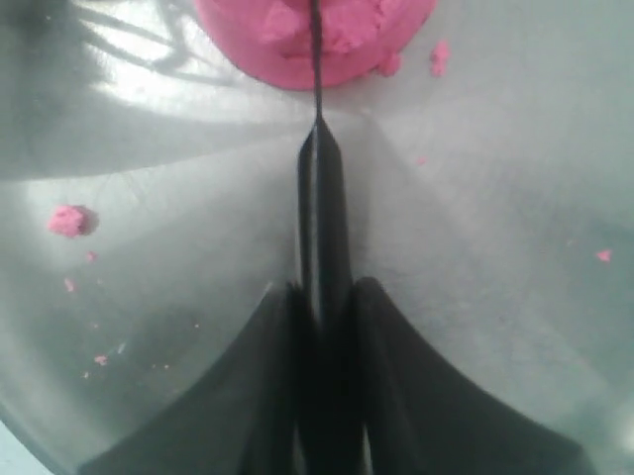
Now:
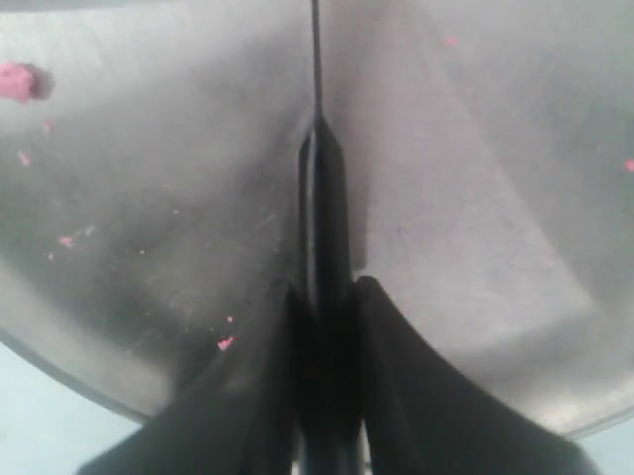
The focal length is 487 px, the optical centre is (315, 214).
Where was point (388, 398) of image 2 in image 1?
on the gripper
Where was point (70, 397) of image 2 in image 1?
out of view
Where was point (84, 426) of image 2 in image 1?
out of view
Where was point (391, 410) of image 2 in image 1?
on the gripper
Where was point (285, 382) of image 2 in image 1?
on the gripper
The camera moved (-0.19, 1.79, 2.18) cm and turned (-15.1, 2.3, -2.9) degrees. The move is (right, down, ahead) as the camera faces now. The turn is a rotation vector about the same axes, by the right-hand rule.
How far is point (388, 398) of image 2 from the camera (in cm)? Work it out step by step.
Match in image 1: it moves with the camera, so can't triangulate
Estimated depth ~ 7.2 cm
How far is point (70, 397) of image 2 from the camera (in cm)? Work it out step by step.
Match in image 1: out of view, so can't triangulate
Estimated depth ~ 13.6 cm
